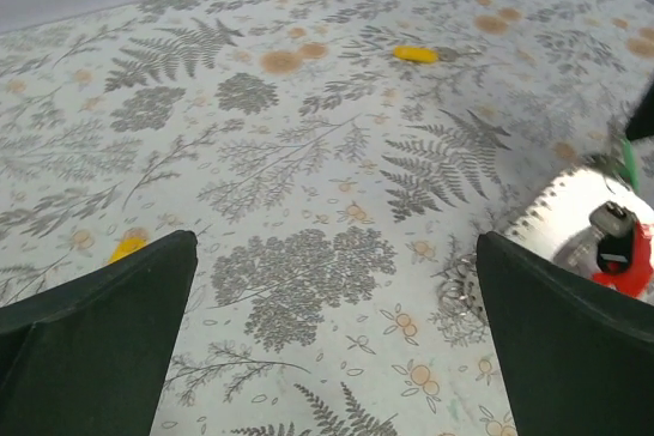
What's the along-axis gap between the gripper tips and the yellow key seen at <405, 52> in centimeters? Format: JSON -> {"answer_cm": 34.8}
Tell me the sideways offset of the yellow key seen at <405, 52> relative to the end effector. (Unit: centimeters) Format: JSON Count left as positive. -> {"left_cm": -6.9}
